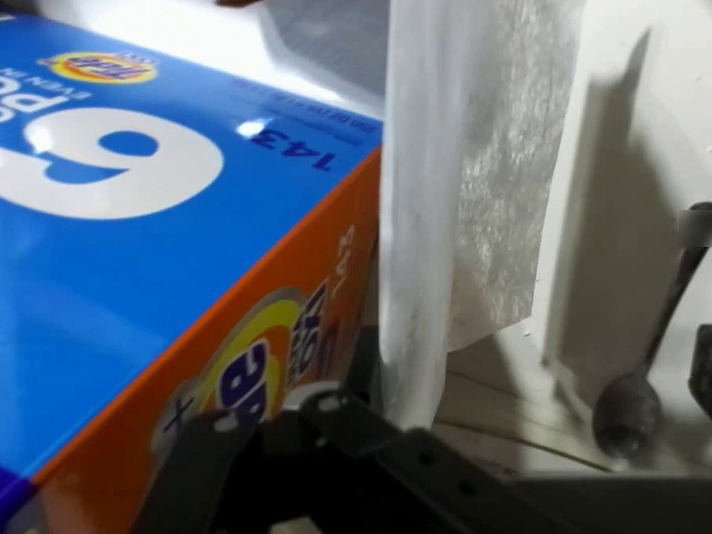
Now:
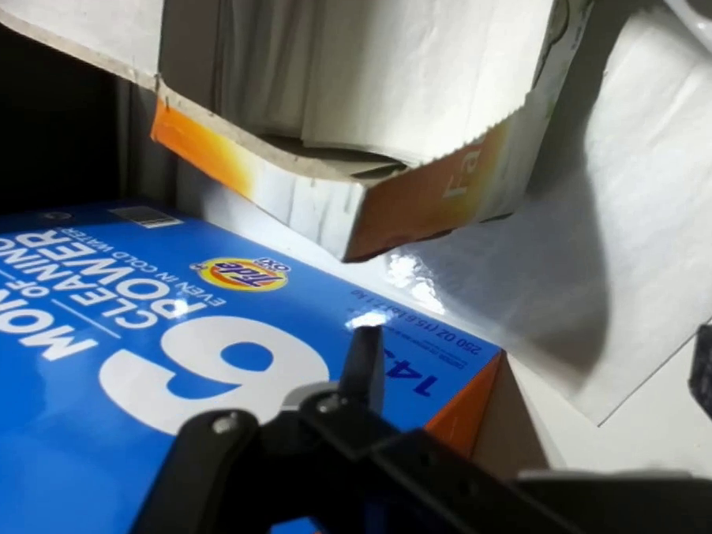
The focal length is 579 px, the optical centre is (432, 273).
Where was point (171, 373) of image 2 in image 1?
[46, 162]
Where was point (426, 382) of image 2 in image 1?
[325, 158]
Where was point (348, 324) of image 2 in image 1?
[234, 111]
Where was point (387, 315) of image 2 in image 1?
[275, 101]
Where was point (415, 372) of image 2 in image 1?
[312, 151]
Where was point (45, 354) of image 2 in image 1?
out of view
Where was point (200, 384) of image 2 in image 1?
[81, 170]
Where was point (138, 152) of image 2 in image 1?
out of view
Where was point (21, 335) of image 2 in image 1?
out of view
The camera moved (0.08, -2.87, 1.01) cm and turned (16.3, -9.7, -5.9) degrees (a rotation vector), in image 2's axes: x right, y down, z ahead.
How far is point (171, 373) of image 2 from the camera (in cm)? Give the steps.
Same point in image 1: (46, 162)
Lens distortion: small
Corrected for the turn = (46, 162) rotated by (-16.3, 9.7, 5.9) degrees = (184, 300)
Disparity in y = 300 − 373 = -73 px
Pixels from centre = 300 − 273 = 27 px
Depth = (focal length × move down − pixels from centre × move ahead) ÷ disparity = (579 × (-2.87) − 27 × 1.01) ÷ (-73) = (-1661.73 − 27.27) ÷ (-73) = -1689 ÷ (-73) = 23.1 cm
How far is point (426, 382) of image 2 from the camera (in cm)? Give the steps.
Same point in image 1: (325, 158)
Lens distortion: small
Corrected for the turn = (325, 158) rotated by (-16.3, 9.7, 5.9) degrees = (429, 320)
Disparity in y = 320 − 382 = -62 px
Pixels from centre = 320 − 273 = 47 px
Depth = (focal length × move down − pixels from centre × move ahead) ÷ disparity = (579 × (-2.87) − 47 × 1.01) ÷ (-62) = (-1661.73 − 47.47) ÷ (-62) = -1709.2 ÷ (-62) = 27.6 cm
